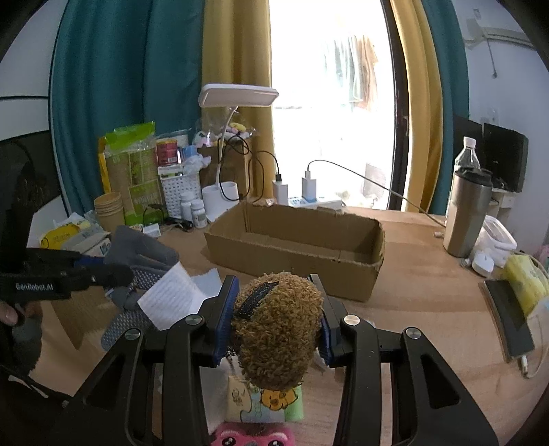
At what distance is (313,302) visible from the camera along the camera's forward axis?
85 millimetres

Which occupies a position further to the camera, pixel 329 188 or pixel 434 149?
pixel 329 188

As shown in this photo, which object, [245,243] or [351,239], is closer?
[245,243]

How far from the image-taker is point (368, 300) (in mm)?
248

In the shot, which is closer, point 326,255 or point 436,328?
point 436,328

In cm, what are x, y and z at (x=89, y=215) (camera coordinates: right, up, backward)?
(-55.3, 2.8, -46.5)

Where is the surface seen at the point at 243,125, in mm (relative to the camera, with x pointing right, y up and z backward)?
(-83, 298, -585)

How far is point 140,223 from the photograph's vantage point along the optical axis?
46.4 centimetres

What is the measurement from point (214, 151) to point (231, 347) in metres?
0.528

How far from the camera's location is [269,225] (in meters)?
0.406

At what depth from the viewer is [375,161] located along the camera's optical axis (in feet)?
5.243

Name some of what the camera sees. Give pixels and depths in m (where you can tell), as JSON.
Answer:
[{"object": "pink plush", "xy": [254, 440]}, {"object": "steel tumbler", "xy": [468, 213]}, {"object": "open cardboard box", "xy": [298, 240], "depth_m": 0.388}, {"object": "white paper towel", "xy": [172, 299]}, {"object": "small printed pouch", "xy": [265, 400], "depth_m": 0.130}, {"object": "brown fuzzy plush", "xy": [278, 325], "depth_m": 0.078}]

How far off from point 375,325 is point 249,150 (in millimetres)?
559

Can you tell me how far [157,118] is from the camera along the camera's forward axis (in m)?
0.587

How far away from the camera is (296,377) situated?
71 mm

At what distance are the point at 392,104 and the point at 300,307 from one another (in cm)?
138.5

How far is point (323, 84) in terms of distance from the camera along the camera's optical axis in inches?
59.02

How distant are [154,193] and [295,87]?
173.0cm
